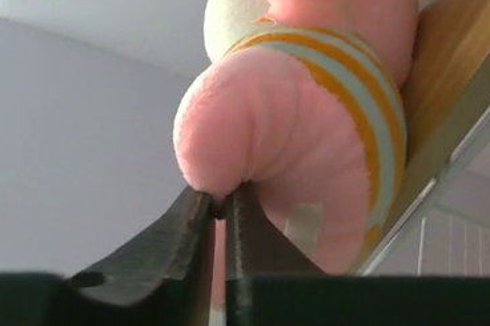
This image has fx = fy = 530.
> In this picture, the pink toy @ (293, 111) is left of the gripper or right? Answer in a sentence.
The pink toy @ (293, 111) lies to the gripper's right.
